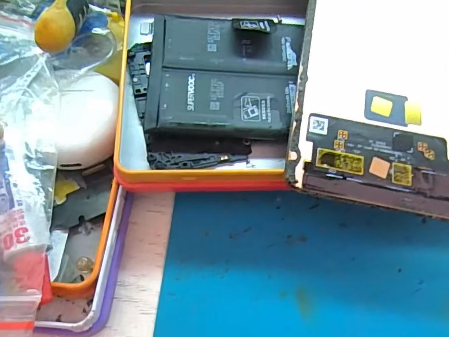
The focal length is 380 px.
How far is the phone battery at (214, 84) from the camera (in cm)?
16.6
